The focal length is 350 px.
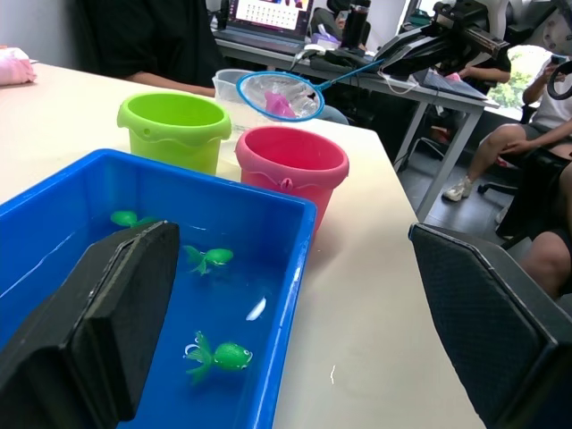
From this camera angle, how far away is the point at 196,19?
98.1 cm

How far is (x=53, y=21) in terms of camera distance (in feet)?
2.686

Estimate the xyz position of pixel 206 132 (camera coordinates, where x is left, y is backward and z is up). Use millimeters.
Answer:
(75, -351, 81)

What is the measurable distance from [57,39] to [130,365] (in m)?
1.032

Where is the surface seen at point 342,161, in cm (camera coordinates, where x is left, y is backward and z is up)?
(-6.0, -34.7, 5.2)

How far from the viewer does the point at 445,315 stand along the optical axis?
0.273ft

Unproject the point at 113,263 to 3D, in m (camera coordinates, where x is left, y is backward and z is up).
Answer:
(0.032, -0.067, -0.009)

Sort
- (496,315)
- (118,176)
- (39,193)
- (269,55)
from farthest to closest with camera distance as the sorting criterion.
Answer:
1. (269,55)
2. (118,176)
3. (39,193)
4. (496,315)

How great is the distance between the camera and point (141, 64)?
917 millimetres

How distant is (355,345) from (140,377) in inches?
9.16

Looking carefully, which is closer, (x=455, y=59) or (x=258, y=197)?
(x=258, y=197)

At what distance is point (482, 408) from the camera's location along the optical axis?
2.78 inches

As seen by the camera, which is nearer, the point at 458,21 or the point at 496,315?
the point at 496,315

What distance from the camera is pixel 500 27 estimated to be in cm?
34.5

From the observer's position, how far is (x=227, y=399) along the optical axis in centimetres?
20.3

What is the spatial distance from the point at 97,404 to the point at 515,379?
0.074 metres

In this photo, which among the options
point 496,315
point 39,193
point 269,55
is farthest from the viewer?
point 269,55

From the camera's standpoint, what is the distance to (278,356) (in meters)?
0.171

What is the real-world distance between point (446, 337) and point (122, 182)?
0.968 feet

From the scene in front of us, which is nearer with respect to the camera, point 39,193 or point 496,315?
point 496,315

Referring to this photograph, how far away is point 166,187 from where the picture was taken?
30.4 centimetres

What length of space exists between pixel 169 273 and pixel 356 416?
19.6 centimetres

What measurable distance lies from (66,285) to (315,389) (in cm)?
21.0
